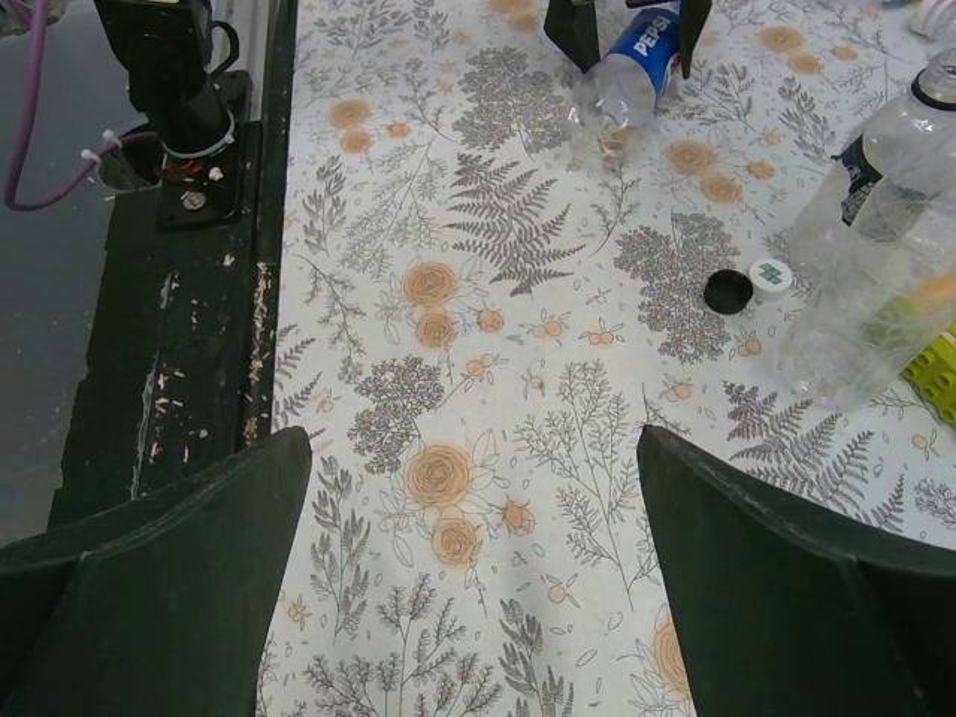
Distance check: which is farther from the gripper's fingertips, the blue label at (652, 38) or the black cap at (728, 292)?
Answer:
The blue label.
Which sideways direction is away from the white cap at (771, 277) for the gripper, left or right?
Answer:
Left.
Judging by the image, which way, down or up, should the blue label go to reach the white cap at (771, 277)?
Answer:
Down.
